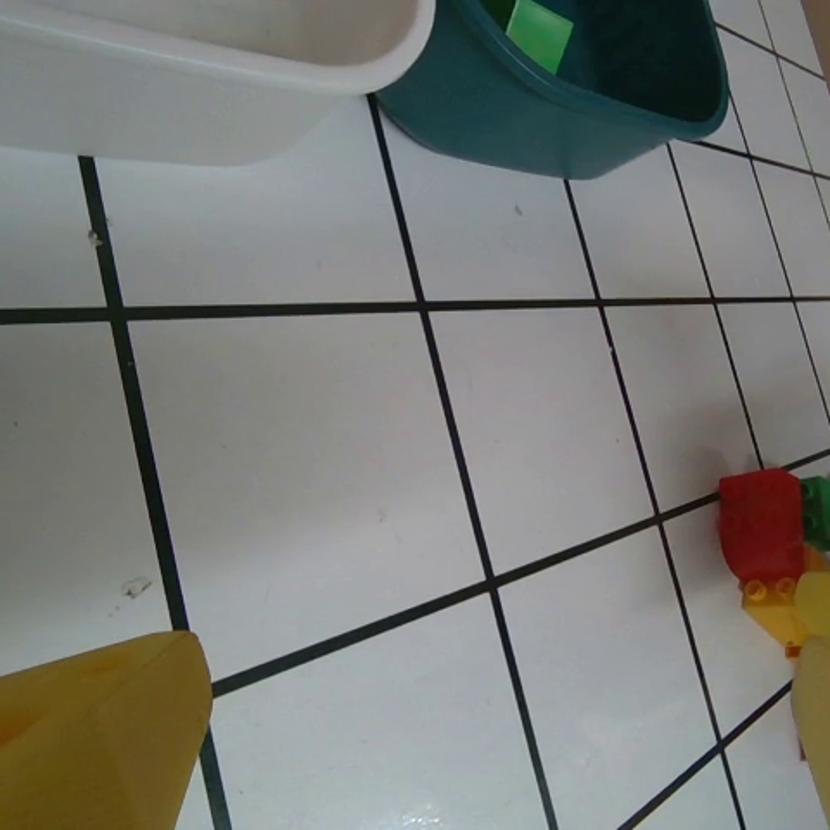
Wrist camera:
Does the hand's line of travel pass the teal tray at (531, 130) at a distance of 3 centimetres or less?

no

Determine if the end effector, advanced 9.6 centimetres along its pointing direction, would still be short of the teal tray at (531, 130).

yes

